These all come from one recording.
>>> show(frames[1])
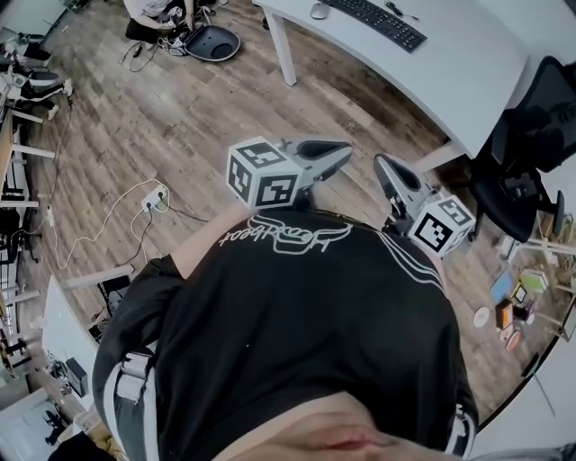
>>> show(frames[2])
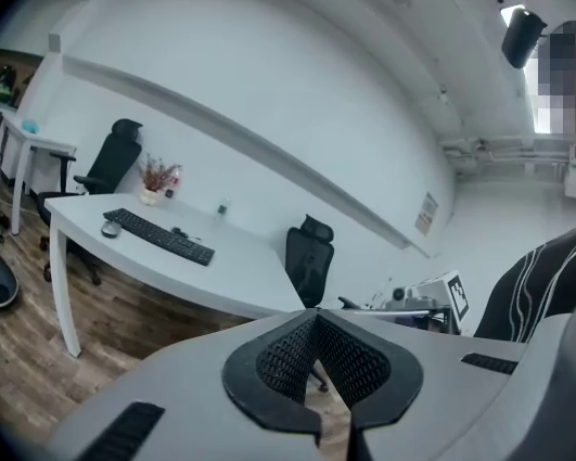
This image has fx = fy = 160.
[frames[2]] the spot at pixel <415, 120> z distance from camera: 1.47 m
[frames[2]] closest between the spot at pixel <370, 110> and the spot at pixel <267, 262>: the spot at pixel <267, 262>
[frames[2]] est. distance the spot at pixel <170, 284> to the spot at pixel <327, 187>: 1.43 m
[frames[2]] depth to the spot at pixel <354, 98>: 1.24 m
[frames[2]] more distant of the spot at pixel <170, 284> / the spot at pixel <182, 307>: the spot at pixel <182, 307>
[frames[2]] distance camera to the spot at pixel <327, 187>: 1.52 m
